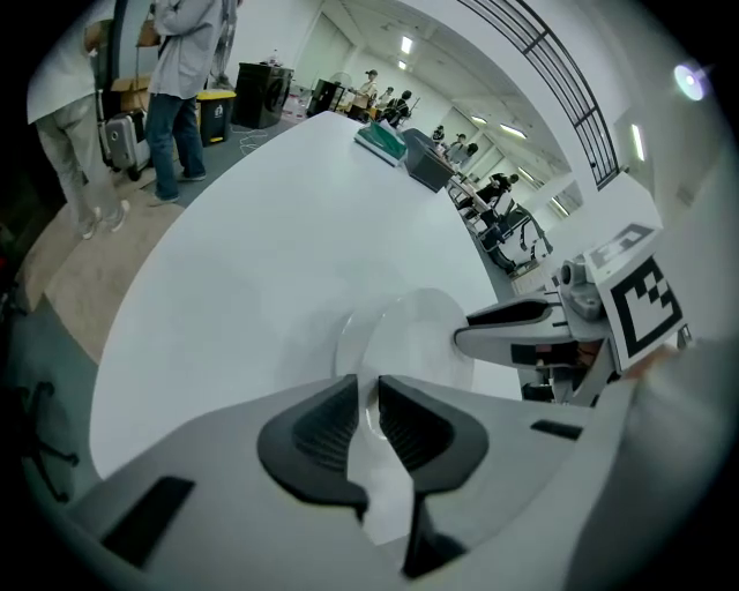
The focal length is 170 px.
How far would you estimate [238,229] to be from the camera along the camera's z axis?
0.160 m

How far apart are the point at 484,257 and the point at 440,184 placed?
268.8cm

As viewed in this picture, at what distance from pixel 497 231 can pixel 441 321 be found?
324.1cm

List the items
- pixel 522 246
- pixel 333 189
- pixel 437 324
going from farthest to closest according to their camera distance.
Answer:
pixel 522 246
pixel 333 189
pixel 437 324

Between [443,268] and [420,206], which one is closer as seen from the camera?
[443,268]

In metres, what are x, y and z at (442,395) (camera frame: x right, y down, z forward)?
(0.038, 0.052, 0.076)

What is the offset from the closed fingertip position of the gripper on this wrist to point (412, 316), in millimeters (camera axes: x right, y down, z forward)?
(32, -32, 37)

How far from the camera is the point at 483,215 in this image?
2.512 meters

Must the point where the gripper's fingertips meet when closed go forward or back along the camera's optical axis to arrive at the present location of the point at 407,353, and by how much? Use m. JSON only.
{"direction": "forward", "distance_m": 0.031}

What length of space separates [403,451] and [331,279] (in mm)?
163

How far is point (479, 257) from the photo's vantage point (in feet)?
1.462

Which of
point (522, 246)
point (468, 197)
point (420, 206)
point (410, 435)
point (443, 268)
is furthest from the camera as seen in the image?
point (468, 197)

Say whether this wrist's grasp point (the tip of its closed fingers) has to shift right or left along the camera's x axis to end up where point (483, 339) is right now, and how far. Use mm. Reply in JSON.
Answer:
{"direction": "right", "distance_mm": 91}

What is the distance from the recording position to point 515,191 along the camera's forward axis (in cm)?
354.8

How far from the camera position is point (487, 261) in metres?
2.578

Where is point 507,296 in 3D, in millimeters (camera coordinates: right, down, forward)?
(2258, 61, 2363)

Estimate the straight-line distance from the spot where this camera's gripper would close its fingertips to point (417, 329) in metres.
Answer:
0.057

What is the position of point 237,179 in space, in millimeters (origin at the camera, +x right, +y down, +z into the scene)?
(-181, -159, 187)

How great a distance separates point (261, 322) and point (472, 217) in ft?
13.092

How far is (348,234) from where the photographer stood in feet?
0.762

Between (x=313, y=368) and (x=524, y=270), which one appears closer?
(x=313, y=368)

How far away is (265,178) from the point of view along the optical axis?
21.1cm

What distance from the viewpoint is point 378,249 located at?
0.246m

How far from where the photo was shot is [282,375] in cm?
12.5

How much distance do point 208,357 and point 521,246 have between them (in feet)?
12.190

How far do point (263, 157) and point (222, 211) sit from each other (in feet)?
0.523

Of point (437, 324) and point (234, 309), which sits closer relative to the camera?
point (234, 309)
